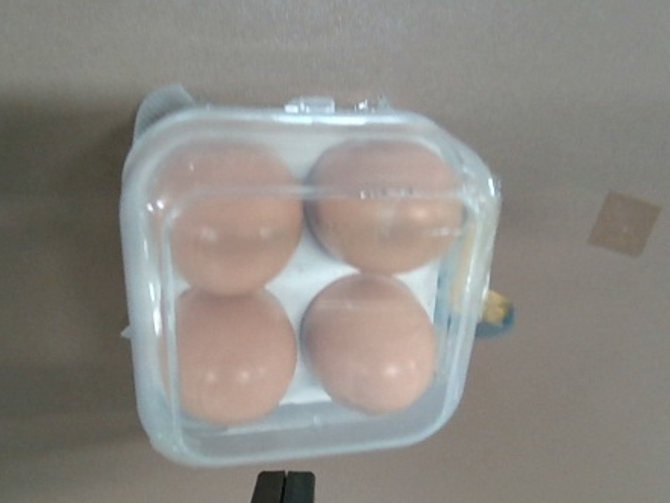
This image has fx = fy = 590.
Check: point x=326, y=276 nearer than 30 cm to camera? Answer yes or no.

yes

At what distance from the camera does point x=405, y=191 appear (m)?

0.163 m, roughly.

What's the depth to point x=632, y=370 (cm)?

Estimated at 28.2 cm.

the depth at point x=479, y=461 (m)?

It's roughly 0.277 m from the lens.

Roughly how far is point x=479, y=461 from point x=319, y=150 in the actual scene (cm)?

18.2 cm

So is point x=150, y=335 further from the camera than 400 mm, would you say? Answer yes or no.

no

